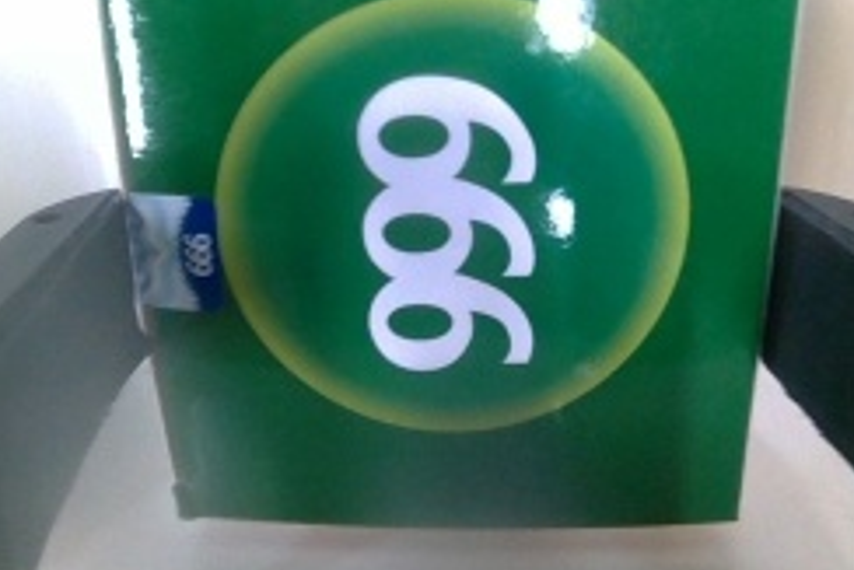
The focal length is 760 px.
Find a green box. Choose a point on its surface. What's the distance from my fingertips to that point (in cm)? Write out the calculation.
Where the fingertips would meet: at (436, 225), depth ≈ 11.2 cm
Green box: at (453, 33), depth ≈ 7.1 cm
Ahead = object depth − fingertip depth = 7.1 − 11.2 = -4.1 cm
Right of the fingertips ≈ -0.2 cm
Down from the fingertips ≈ -2.0 cm
Total distance = √(ahead² + right² + down²) = √((-4.1)² + (-0.2)² + (-2.0)²) = 4.6 cm
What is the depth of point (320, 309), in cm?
8.1
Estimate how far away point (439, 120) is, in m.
0.074
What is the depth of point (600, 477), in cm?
8.5
